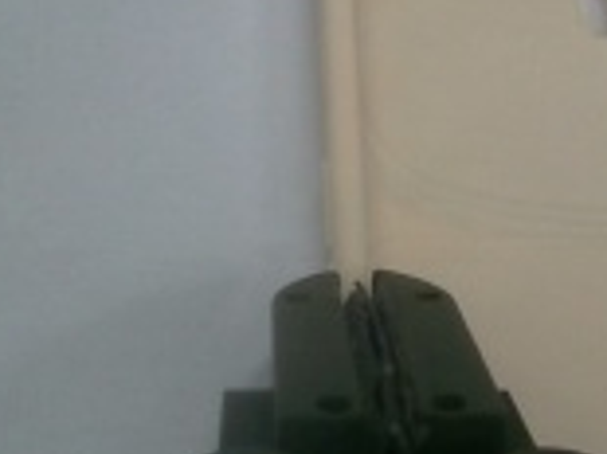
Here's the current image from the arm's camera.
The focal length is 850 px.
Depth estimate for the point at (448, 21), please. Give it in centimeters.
13

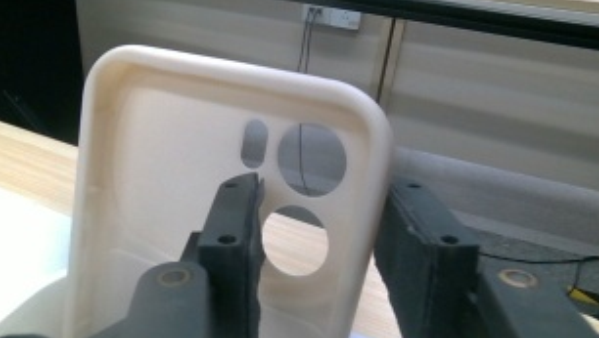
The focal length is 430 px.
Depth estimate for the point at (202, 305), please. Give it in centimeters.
6

